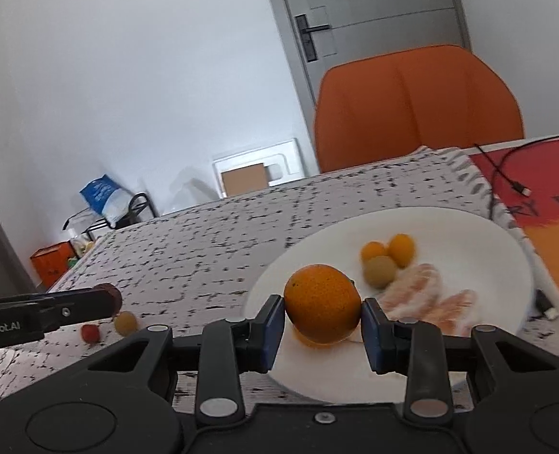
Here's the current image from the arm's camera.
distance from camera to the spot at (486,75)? 65.4 centimetres
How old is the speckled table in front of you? I can't tell the table's age from a photo.
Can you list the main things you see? White plate, fruit-like items, speckled table, orange chair, door, cable.
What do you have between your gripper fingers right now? A round orange fruit.
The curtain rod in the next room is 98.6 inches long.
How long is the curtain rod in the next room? 98.6 inches.
